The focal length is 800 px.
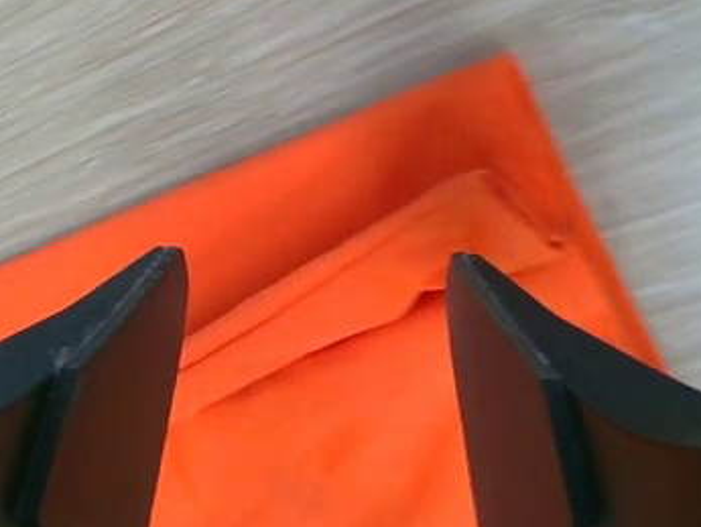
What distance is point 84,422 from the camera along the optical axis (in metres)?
0.088

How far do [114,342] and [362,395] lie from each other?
0.647 feet

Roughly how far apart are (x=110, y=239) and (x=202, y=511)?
11.1 centimetres

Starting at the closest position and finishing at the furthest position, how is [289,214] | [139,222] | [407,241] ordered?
[407,241] → [289,214] → [139,222]

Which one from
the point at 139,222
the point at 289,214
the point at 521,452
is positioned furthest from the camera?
the point at 139,222

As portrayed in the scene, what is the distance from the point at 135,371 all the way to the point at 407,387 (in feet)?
0.605

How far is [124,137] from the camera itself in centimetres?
30.1

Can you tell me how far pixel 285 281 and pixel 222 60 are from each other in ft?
0.276

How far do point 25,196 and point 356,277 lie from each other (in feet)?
0.489

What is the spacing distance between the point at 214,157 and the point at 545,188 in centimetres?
11.9

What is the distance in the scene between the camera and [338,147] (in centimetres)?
27.3

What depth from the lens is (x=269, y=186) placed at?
284 mm

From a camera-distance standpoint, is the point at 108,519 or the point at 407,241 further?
the point at 407,241

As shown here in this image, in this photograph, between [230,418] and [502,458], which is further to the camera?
[230,418]

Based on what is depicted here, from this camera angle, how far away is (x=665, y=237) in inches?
10.02

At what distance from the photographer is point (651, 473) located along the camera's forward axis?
0.059 meters

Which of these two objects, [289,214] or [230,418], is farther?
[230,418]

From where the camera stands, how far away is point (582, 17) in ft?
0.812

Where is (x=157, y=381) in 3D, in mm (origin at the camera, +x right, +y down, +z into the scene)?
(-30, 18, 126)

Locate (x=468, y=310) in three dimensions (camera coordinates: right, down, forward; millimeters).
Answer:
(18, 7, 128)

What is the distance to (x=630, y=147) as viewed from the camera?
252 mm

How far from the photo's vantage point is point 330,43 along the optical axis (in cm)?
27.1

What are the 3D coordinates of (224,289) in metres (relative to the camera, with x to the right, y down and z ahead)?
(-0.047, 0.009, 0.296)
